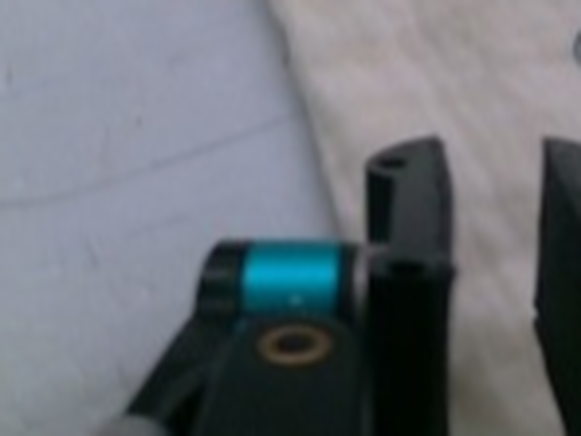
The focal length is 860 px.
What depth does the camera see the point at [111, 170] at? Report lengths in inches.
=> 5.6 inches or so.
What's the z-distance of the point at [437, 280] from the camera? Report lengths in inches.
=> 2.8 inches from the camera.
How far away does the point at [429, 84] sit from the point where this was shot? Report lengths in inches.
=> About 5.8 inches from the camera.
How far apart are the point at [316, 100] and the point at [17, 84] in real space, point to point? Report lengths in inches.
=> They're about 2.0 inches apart.
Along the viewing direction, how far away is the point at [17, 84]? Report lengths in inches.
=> Looks like 6.0 inches.
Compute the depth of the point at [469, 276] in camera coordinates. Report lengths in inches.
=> Roughly 4.5 inches from the viewpoint.
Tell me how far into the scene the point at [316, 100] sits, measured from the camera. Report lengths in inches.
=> I'd estimate 5.8 inches.
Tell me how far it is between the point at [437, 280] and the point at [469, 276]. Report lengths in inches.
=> approx 1.7 inches
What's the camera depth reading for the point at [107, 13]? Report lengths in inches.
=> Roughly 6.3 inches from the viewpoint.
